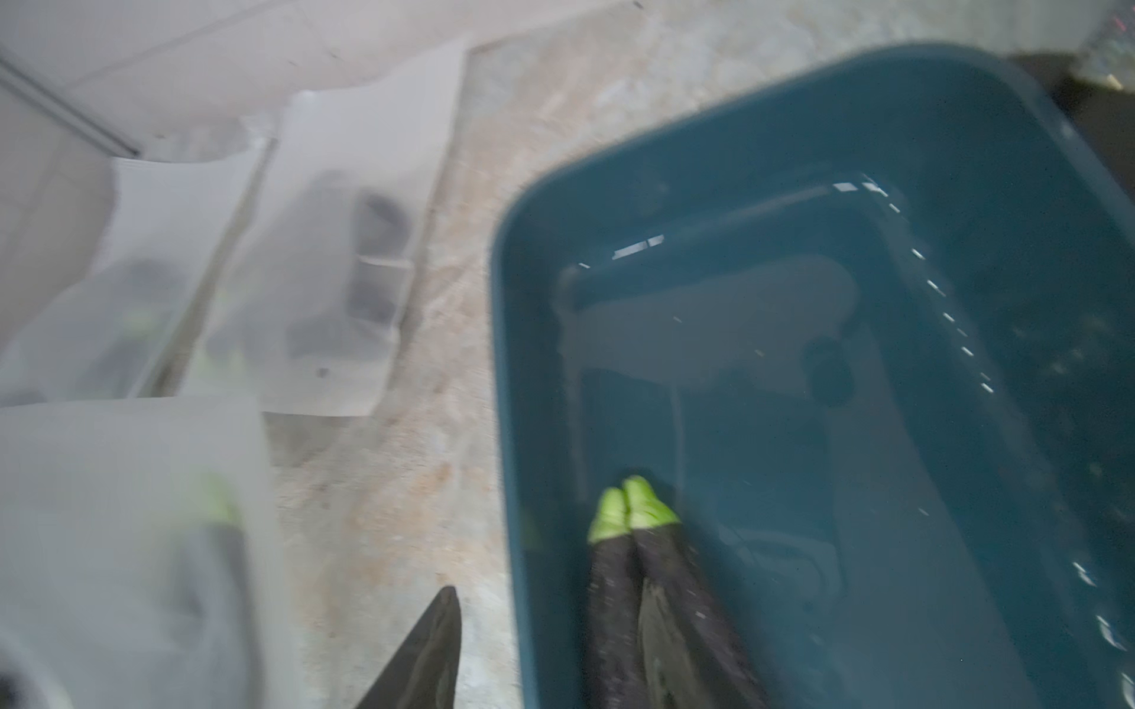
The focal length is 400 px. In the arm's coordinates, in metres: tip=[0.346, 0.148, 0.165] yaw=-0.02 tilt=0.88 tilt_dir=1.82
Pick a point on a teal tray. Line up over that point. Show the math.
Teal tray: at (798, 153)
Where the gripper would land: (625, 573)
Gap right in the image ~ 0.113 m
Gap up in the image ~ 0.205 m
Image right, in the arm's axes = (cos(yaw), sin(yaw)) = (cos(-0.02), sin(-0.02)) = (1.000, -0.020)
Image up, in the arm's axes = (-sin(yaw), cos(yaw)) = (0.020, 1.000)
Move = gap right * image right + gap up * image up = 0.113 * (1.000, -0.020) + 0.205 * (0.020, 1.000) = (0.117, 0.203) m
Goal = tip + move = (0.346, 0.148) + (0.117, 0.203) = (0.463, 0.351) m
Distance to move = sqrt(0.117**2 + 0.203**2) = 0.234 m
Already lined up (within 0.02 m)? 0.234 >= 0.02, so no
